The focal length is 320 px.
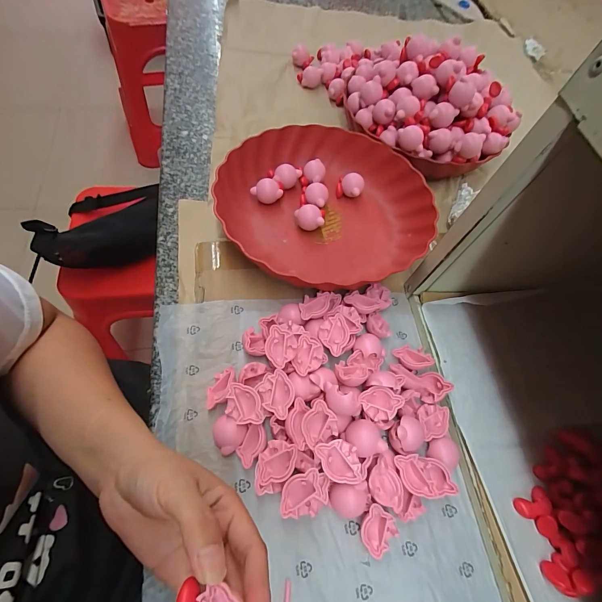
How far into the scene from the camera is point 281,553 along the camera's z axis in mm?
235

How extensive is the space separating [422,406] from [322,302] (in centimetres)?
13.4

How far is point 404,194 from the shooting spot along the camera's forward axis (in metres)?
0.413

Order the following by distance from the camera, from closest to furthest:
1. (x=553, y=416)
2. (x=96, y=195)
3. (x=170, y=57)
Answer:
(x=553, y=416) → (x=170, y=57) → (x=96, y=195)

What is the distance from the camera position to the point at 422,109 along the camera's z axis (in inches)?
16.41

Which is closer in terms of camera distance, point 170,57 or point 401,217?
point 401,217

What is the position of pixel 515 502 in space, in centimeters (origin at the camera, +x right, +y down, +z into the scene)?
(17.6, 16.5, 26.3)

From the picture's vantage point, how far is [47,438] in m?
0.253

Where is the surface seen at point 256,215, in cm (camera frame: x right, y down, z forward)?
(-5.5, -10.5, 39.4)

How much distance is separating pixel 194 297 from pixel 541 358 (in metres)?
0.358

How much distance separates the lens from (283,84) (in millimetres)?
546

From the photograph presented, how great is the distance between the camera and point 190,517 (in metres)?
0.168

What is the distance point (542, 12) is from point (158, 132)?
4.867ft

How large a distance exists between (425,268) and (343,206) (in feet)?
0.515

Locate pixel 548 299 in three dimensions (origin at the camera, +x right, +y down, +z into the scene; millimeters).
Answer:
(274, -2, 356)

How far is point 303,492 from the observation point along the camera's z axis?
241 mm

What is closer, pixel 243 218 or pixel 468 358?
pixel 468 358

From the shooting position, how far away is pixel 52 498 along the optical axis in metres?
0.263

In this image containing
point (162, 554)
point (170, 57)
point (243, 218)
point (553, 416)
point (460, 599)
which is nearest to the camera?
point (162, 554)

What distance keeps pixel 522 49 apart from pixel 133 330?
1.213 meters

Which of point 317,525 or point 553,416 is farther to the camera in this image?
point 553,416

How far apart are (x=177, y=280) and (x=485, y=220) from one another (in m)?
0.291

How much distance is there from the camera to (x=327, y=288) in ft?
1.014
